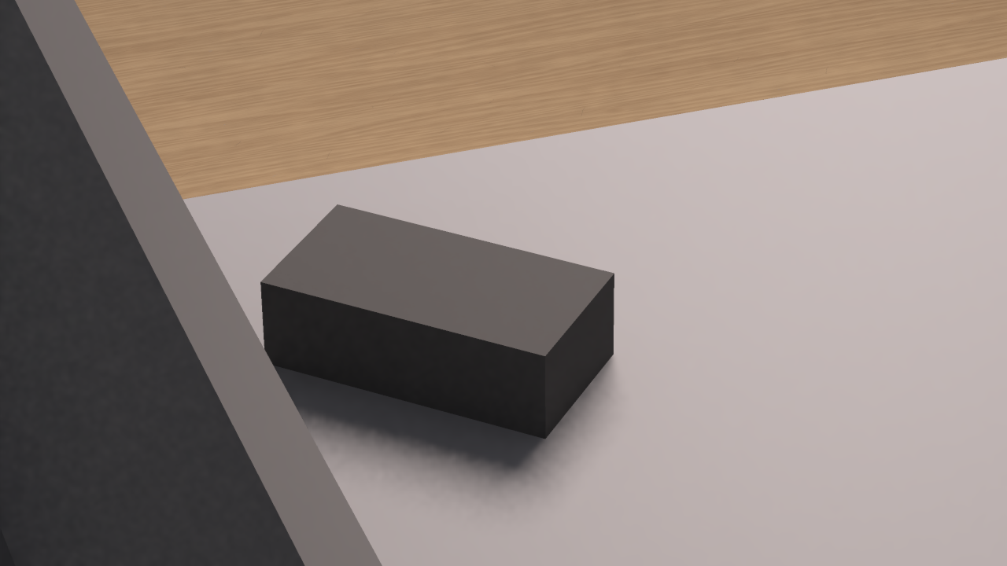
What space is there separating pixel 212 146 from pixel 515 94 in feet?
0.846

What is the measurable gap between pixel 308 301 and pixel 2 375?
10.8 centimetres

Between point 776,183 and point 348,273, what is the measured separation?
5.12 inches

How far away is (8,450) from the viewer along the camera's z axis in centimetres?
68.1

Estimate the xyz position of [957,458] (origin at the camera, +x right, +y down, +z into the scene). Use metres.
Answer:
(0.100, 0.039, 0.740)

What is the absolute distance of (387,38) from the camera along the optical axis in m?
2.848

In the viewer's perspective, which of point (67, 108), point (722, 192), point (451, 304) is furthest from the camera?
point (722, 192)

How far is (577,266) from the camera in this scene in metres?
0.765

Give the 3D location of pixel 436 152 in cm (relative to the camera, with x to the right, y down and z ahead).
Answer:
(-5.4, -10.5, 268.9)

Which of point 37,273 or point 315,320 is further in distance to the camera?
point 315,320

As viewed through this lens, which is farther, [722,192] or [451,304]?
[722,192]

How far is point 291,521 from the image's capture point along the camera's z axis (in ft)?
1.444

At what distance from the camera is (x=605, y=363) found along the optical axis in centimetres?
77.2

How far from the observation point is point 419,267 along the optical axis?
2.512 feet

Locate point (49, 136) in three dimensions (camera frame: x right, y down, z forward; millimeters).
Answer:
(-75, -24, 556)

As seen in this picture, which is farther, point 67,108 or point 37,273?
point 37,273

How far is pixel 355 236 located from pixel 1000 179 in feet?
0.562

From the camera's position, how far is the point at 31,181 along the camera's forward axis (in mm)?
585

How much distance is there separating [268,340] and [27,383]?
0.138 metres

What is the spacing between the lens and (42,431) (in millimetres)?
631

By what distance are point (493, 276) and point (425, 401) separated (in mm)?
33

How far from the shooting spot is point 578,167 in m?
0.846

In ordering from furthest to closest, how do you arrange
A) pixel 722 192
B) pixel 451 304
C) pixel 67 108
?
pixel 722 192, pixel 451 304, pixel 67 108
